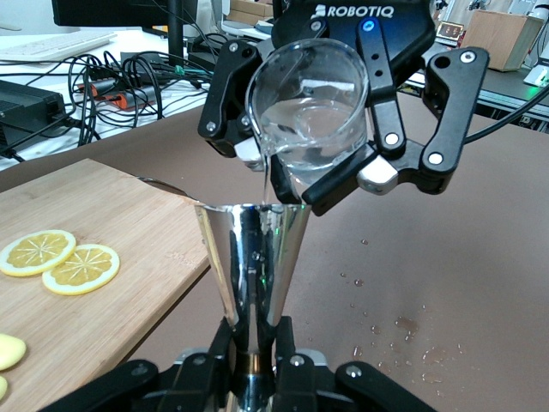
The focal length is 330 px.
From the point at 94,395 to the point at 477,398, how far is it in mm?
301

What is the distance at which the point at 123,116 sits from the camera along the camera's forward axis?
0.639 metres

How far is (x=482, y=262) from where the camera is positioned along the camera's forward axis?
433mm

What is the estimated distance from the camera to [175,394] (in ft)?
0.300

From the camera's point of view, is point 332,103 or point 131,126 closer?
point 332,103

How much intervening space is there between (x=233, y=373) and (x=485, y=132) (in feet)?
0.957

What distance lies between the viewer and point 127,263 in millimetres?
306

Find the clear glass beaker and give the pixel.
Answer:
(309, 119)

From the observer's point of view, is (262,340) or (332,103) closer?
(262,340)

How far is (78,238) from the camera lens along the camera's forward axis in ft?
1.057

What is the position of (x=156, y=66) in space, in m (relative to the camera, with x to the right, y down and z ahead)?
(-0.296, -0.350, 0.808)

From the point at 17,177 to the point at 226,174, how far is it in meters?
0.265

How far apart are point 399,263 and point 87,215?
360 mm

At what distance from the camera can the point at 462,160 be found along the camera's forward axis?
0.746 m

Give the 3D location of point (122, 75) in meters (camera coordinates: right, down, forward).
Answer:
(-0.346, -0.300, 0.734)

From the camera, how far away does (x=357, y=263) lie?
39.2 centimetres

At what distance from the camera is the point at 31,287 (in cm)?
26.8

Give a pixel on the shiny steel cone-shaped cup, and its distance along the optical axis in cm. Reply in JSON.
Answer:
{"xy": [254, 262], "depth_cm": 11.7}

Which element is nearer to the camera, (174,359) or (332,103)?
(332,103)
